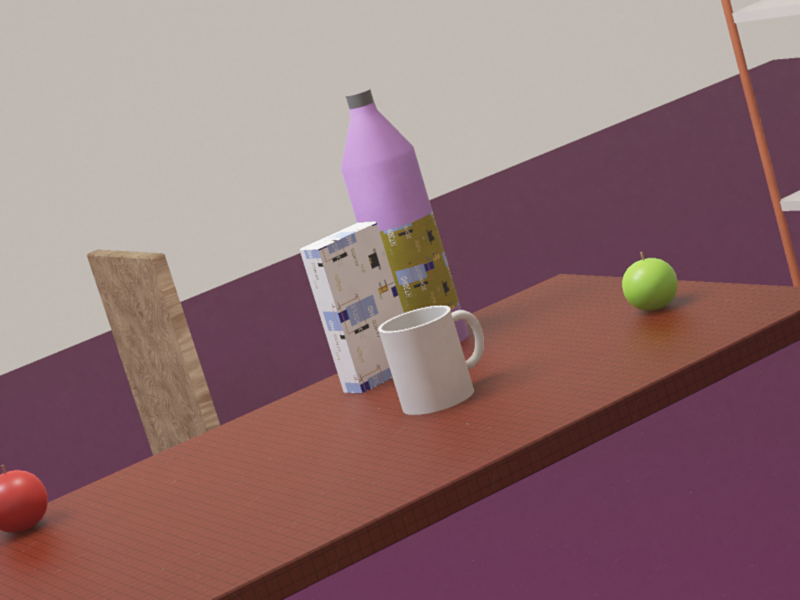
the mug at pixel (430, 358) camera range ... 213 centimeters
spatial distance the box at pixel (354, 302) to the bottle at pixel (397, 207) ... 13 centimeters
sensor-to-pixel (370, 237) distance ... 231 centimeters
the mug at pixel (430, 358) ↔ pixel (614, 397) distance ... 22 centimeters
